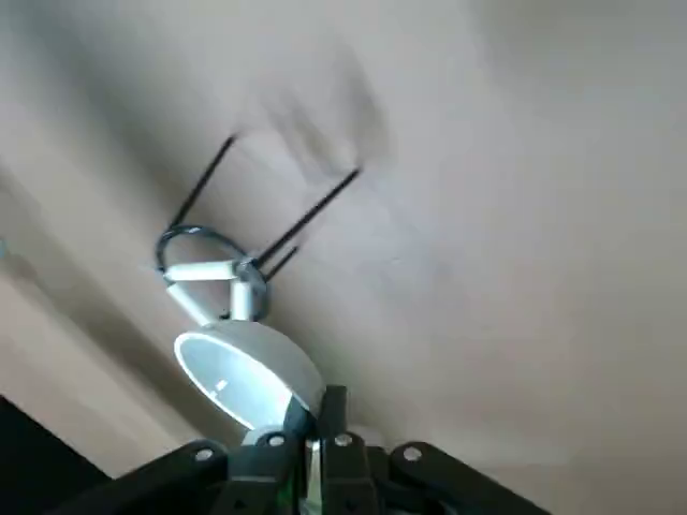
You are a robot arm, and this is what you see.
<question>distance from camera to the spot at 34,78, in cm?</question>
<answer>37.5 cm</answer>
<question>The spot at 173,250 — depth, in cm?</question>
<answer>46.0 cm</answer>
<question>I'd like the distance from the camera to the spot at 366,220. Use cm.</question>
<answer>34.9 cm</answer>
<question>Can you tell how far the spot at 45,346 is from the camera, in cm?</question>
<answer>75.9 cm</answer>
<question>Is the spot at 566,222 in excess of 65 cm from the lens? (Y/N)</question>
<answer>N</answer>
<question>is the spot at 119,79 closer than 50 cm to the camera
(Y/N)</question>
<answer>Y</answer>
